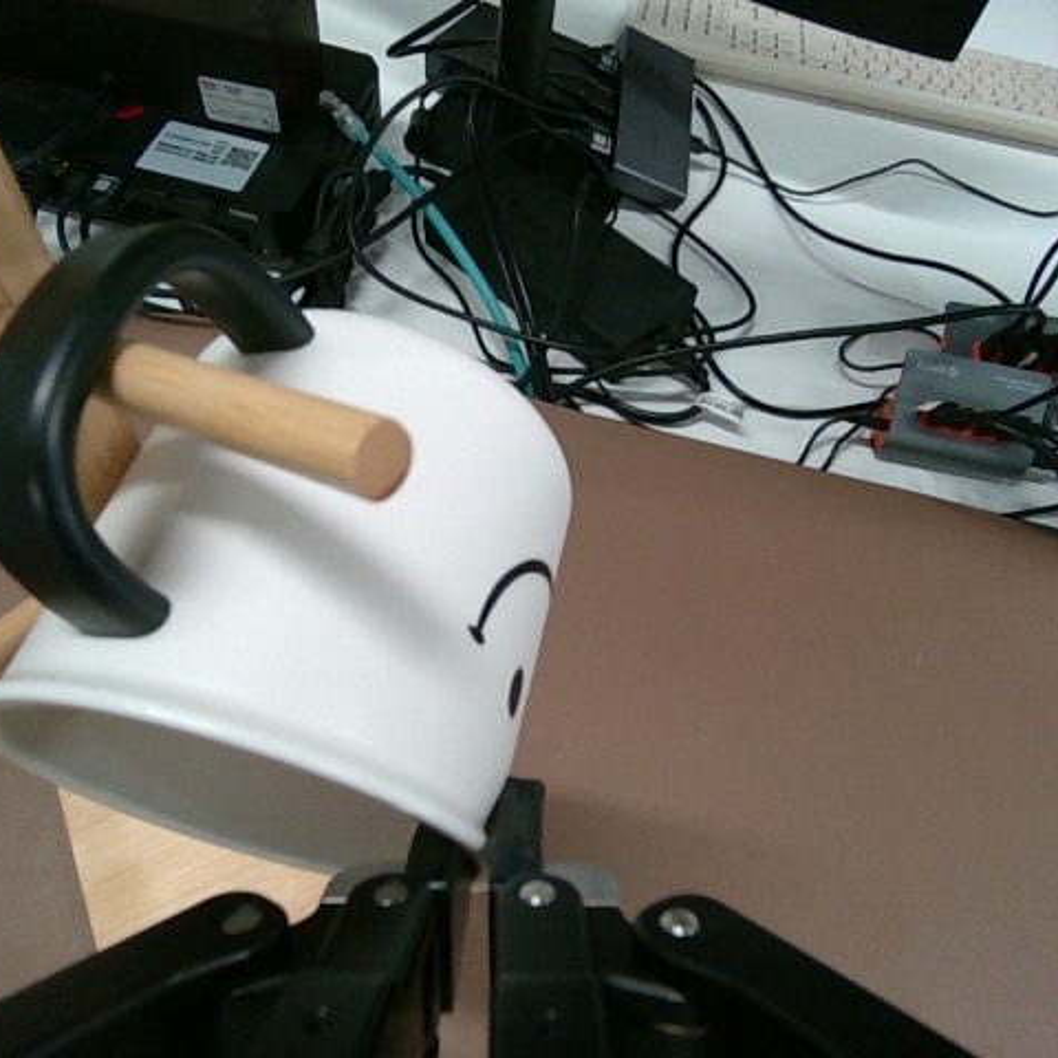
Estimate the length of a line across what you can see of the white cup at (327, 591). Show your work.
Real size: about 7.5 cm
Endpoints: (104, 512), (531, 664)
Size in the image = sqrt((531 - 104)^2 + (664 - 512)^2) = 453 px
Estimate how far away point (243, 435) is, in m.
0.10
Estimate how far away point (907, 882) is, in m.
0.41
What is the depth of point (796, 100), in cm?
73.7
